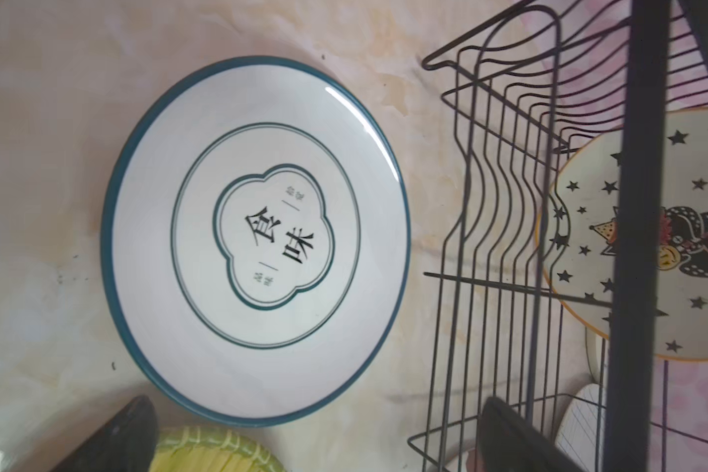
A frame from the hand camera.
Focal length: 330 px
[request] A person stands in front of the camera, facing it. Which of their hands, left or right, is farther from the dish rack at <655, 20>? Format: JSON
[reply] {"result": "right"}
[request] Which side edge, left or right, would the dish rack at <655, 20> leave the frame through if it took the shortest horizontal path out? Format: JSON
[reply] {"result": "right"}
